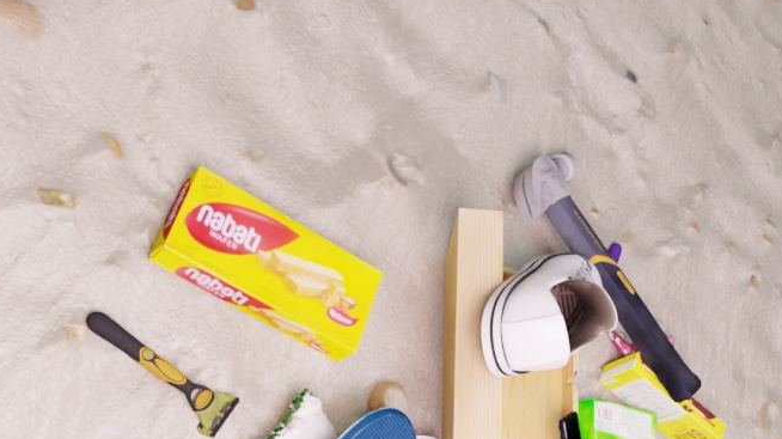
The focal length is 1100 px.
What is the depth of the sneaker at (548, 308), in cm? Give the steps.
Edges: (483, 358), (600, 277)
Physical size across the view: about 13.5 cm
Size in the image = sqrt((600 - 483)^2 + (358 - 277)^2) = 142 px
Distance = focal length * physical size / size in the image = 1100 * 13.5 / 142 = 104.6 cm
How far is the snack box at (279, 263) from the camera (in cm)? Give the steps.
Edges: (170, 209), (367, 321)
Physical size across the view: about 20.9 cm
Size in the image = sqrt((367 - 170)^2 + (321 - 209)^2) = 227 px
Distance = focal length * physical size / size in the image = 1100 * 20.9 / 227 = 101.3 cm
